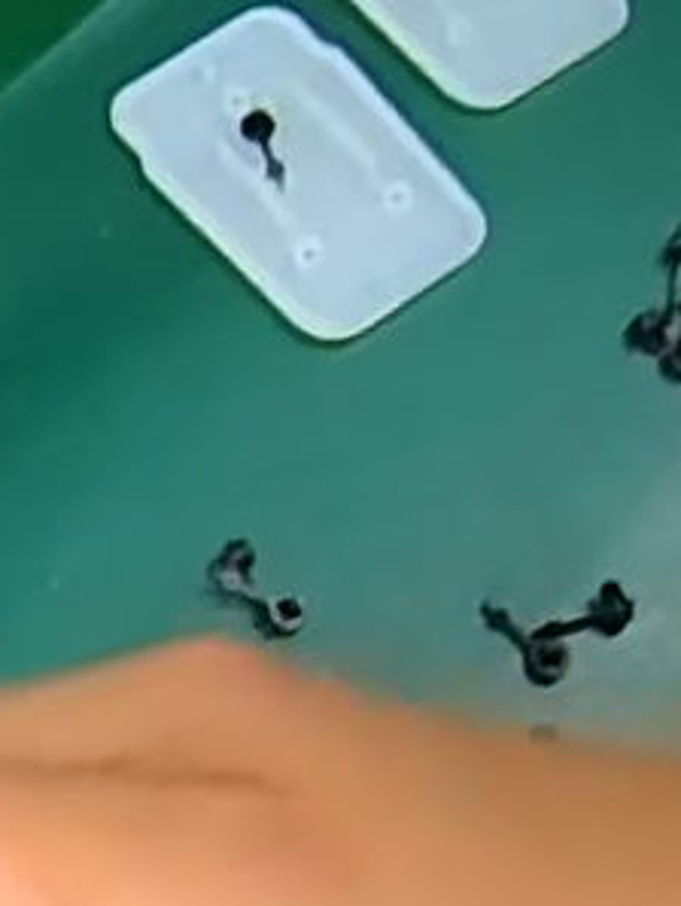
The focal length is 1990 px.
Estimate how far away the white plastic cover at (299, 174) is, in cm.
37.7
